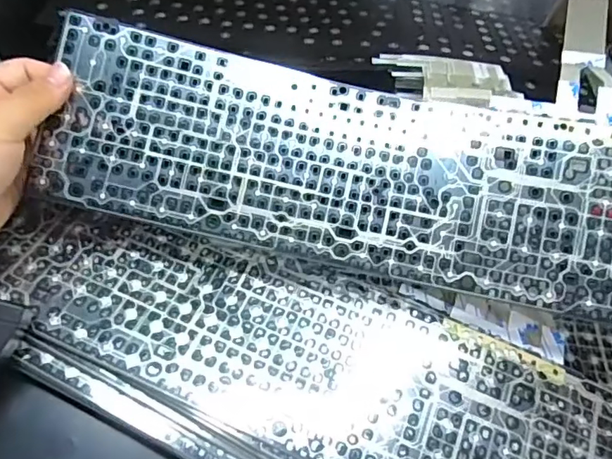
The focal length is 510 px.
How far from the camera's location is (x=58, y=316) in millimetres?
332

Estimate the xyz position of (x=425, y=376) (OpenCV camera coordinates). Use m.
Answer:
(0.078, 0.096, 0.325)

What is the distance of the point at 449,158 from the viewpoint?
33.0 cm

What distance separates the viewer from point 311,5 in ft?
1.57

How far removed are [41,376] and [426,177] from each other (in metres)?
0.27

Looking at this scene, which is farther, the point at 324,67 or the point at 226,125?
the point at 324,67

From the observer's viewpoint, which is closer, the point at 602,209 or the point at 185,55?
the point at 602,209

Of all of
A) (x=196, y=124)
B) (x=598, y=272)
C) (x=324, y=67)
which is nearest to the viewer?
(x=598, y=272)

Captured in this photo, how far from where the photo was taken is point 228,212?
0.34 metres

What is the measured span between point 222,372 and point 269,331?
4.0 centimetres

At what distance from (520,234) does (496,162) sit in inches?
1.93

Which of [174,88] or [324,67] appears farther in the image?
[324,67]

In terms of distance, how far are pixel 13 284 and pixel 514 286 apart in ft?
1.06

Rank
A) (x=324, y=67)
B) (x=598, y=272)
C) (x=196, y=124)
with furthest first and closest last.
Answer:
1. (x=324, y=67)
2. (x=196, y=124)
3. (x=598, y=272)

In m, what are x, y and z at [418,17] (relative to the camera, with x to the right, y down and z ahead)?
(0.107, -0.199, 0.475)

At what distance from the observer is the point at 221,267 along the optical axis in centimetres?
36.1

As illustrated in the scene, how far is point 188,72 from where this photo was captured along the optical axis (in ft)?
1.12

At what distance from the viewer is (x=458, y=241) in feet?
1.05

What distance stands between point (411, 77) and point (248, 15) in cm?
16.5

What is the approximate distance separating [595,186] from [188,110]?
26.5cm

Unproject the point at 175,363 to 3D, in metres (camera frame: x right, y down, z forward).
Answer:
(-0.081, 0.084, 0.321)

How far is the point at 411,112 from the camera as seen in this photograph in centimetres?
33.9

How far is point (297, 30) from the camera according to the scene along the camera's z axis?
44.7 centimetres
